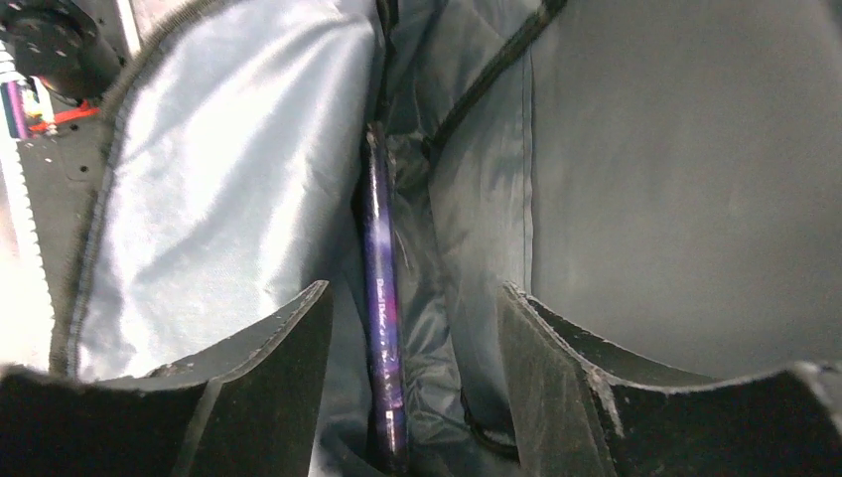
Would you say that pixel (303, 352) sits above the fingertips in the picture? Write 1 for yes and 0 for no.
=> 0
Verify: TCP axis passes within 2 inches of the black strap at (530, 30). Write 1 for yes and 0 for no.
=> 0
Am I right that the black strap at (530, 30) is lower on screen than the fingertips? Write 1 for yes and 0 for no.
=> 0
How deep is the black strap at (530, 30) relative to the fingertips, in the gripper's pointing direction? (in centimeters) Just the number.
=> 18.8
